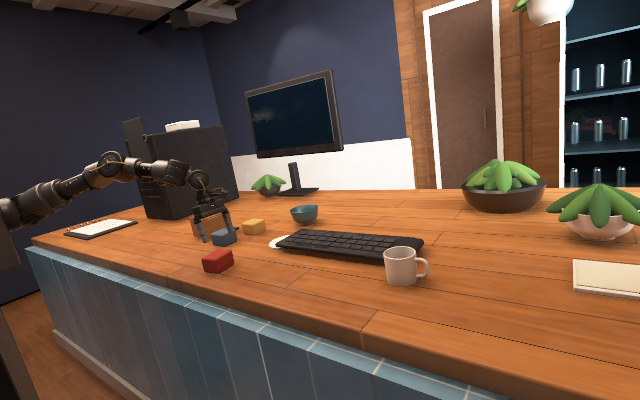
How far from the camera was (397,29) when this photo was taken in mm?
3450

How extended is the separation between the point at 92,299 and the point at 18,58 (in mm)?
3258

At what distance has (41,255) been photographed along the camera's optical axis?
211.1 centimetres

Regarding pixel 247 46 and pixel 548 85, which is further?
pixel 247 46

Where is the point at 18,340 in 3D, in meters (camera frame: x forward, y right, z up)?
(2.684, -2.433, -1.134)

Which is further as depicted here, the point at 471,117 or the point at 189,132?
the point at 471,117

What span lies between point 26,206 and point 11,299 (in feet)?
10.664

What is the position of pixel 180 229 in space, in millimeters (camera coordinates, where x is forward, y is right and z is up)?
(1927, -808, -171)

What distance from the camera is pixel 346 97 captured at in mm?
4006

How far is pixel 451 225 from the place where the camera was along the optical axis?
130.5 centimetres

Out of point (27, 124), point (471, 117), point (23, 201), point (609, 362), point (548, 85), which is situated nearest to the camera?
point (609, 362)

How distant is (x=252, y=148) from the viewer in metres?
5.192

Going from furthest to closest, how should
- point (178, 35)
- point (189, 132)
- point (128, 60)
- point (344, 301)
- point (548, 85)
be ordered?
point (178, 35), point (128, 60), point (548, 85), point (189, 132), point (344, 301)

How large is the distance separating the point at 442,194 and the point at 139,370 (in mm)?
1752

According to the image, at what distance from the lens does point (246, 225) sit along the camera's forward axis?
1589 millimetres

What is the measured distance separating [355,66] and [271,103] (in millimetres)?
1916

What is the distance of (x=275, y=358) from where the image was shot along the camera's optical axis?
90.3 centimetres

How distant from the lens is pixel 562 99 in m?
2.279

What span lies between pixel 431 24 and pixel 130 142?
2.866 meters

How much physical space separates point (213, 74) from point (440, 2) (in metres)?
3.506

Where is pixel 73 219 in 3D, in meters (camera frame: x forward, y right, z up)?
(3.843, -2.848, -0.225)

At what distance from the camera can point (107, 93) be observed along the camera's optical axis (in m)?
4.113

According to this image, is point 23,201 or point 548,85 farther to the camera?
point 548,85
